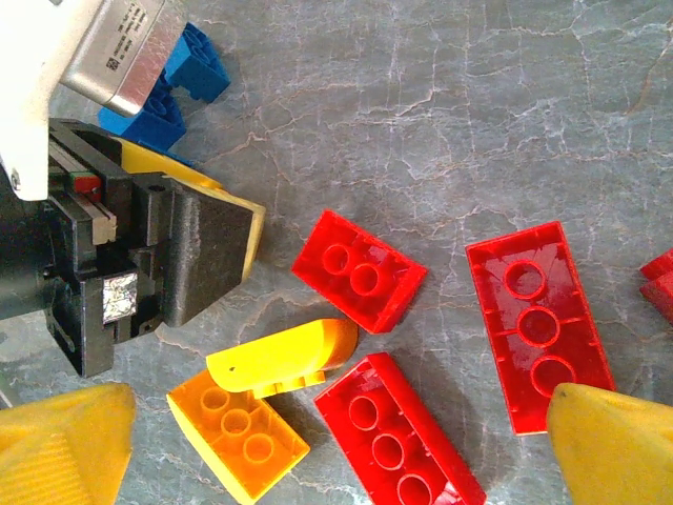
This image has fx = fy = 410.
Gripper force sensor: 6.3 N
- What's the front-to-back distance from the point at (586,167) to the point at (279,29), relative to the camera (centimeters)? No need to be exact.
- 9 centimeters.
- Which is nearer to us in this shot, the point at (233,351) or the red legos @ (394,437)?
- The red legos @ (394,437).
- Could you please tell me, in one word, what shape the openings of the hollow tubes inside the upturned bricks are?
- Round
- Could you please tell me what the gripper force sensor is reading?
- It reads 6.3 N.
- Tell me the distance from the camera to the curved yellow lego @ (284,358). (Unit: centimeters) No need to be exact.
- 16 centimeters.
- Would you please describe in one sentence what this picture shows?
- Red, yellow-orange and blue toy building bricks are scattered on a grey stone-patterned surface, with a black robotic gripper at the left and yellow gripper fingers at the bottom corners.
- Guess how far the point at (207,219) is from the lens. (Unit: centimeters) No need to be exact.
- 16 centimeters.
